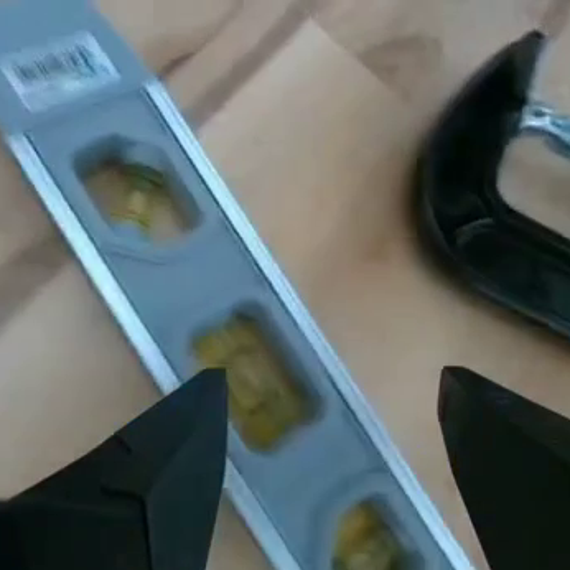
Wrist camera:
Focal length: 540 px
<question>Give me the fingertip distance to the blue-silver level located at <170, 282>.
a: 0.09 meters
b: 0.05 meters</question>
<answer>b</answer>
